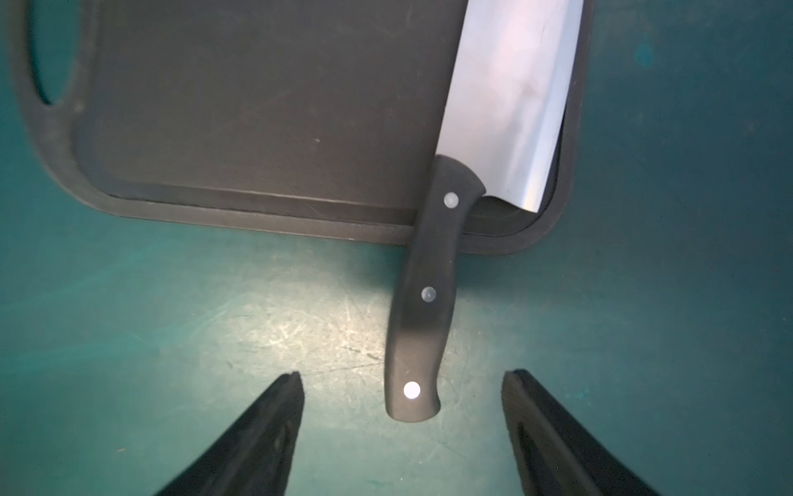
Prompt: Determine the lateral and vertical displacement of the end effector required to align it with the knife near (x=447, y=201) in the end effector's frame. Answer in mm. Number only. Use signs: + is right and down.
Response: (22, -41)

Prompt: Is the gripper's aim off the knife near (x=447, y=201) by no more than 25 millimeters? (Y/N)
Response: N

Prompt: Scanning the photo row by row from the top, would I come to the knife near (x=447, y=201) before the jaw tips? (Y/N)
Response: Y

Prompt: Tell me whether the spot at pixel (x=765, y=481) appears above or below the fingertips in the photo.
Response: below

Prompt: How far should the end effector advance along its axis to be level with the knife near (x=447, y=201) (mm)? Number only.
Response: 79

